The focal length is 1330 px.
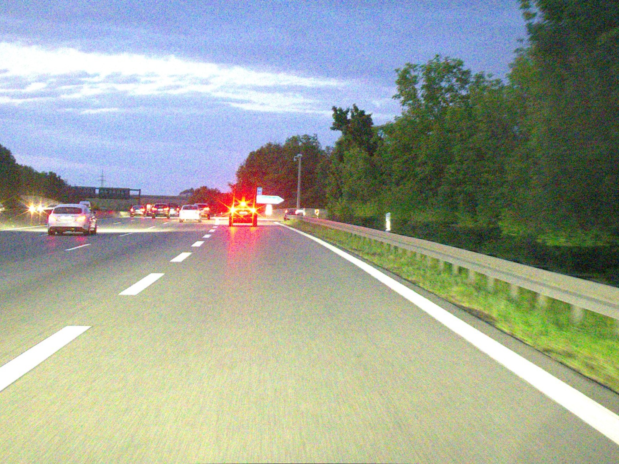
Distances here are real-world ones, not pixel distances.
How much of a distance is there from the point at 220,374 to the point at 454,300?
9.62 meters

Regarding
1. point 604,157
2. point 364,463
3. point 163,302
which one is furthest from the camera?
point 604,157

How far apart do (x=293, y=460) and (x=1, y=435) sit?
2.01 m

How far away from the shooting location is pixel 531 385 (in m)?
11.2

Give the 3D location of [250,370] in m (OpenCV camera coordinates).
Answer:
(-0.54, 1.26, 12.07)

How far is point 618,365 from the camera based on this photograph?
1262 centimetres

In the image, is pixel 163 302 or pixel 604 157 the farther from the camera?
pixel 604 157

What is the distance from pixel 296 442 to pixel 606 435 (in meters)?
2.05

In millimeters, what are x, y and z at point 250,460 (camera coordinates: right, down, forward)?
(-348, 1345, 7842)

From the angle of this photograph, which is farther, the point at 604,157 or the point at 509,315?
the point at 604,157

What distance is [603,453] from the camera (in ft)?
26.9

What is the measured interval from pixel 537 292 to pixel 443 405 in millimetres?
9890

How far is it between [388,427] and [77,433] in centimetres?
209

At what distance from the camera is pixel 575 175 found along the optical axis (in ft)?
80.7

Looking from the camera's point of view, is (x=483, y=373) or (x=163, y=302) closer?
(x=483, y=373)

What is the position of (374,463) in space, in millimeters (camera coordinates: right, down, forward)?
(384, 1355, 7815)

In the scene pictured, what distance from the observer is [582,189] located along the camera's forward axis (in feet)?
80.6

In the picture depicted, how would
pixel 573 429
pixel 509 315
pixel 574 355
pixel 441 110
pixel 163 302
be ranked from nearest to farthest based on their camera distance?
pixel 573 429 < pixel 574 355 < pixel 509 315 < pixel 163 302 < pixel 441 110

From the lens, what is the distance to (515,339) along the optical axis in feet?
49.3

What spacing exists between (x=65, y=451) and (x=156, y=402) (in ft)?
6.48

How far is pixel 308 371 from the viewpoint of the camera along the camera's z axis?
12090mm

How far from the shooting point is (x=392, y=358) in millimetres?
13136

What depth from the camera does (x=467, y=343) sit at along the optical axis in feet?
47.8
